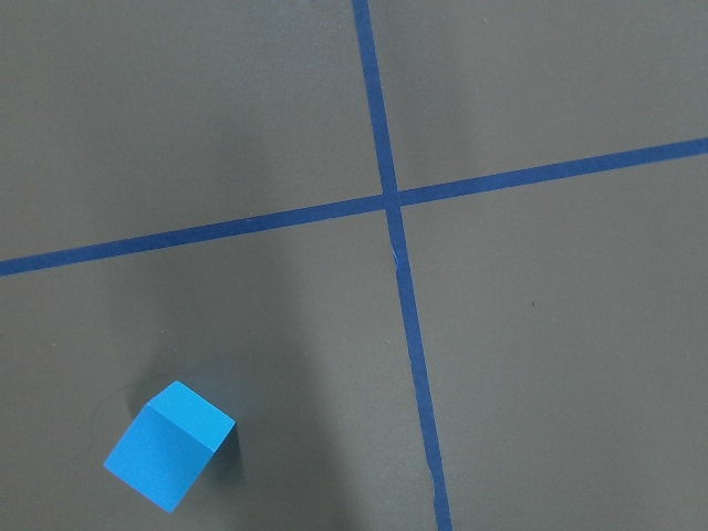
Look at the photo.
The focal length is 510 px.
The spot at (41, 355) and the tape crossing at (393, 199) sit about 26.9 centimeters from each other.
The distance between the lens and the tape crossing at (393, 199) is 34.9 centimeters.
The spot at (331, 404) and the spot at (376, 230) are 12.6 centimeters apart.
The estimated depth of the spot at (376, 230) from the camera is 35.1 centimeters.
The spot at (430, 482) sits 36.2 centimeters from the camera.
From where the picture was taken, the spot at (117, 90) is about 34.5 centimeters away.
